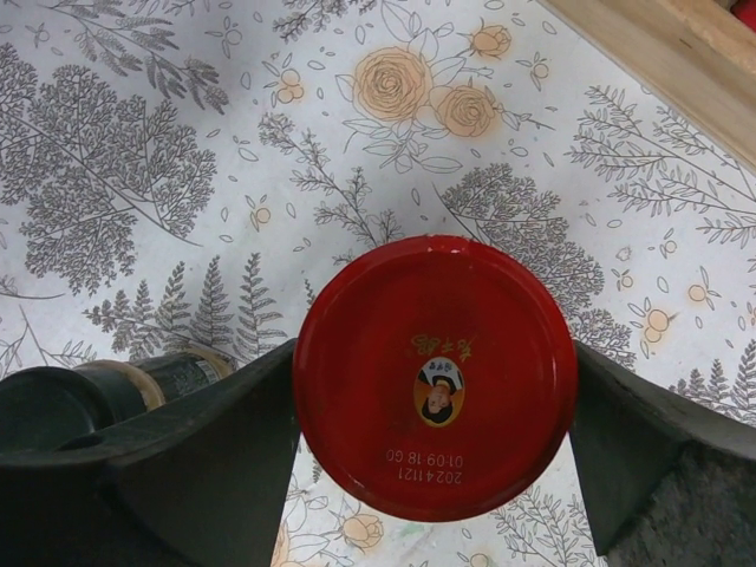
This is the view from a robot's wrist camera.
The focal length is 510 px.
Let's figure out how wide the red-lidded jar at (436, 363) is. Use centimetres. 6.4 centimetres.
